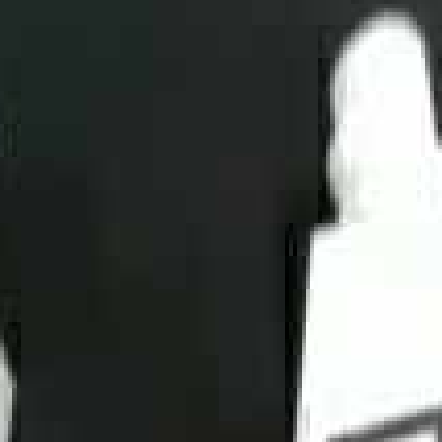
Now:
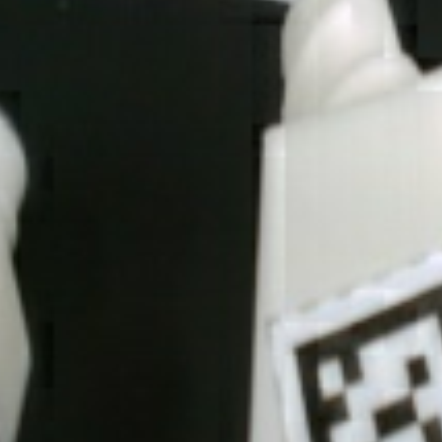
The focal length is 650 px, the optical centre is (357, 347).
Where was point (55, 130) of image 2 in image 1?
[28, 58]
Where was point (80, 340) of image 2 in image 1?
[80, 351]
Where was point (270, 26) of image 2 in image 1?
out of view
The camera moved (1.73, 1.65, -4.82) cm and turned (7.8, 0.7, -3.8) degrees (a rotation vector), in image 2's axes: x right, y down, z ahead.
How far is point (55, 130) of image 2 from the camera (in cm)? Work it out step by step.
Match in image 1: (28, 58)
Lens distortion: small, but non-square pixels can throw off triangulation
Depth ~ 20.6 cm
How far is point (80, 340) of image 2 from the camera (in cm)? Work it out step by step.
Match in image 1: (80, 351)
Lens distortion: small
Without the rotation = (80, 351) rotated by (-7.8, -0.7, 3.8) degrees = (66, 421)
Disparity in y = 421 - 340 = 81 px
Pixels from centre = 421 - 347 = 74 px
Depth = (focal length * move down - pixels from centre * move ahead) / disparity = (650 * 1.65 - 74 * (-4.82)) / 81 = (1072.5 - (-356.68)) / 81 = 1429.18 / 81 = 17.6 cm
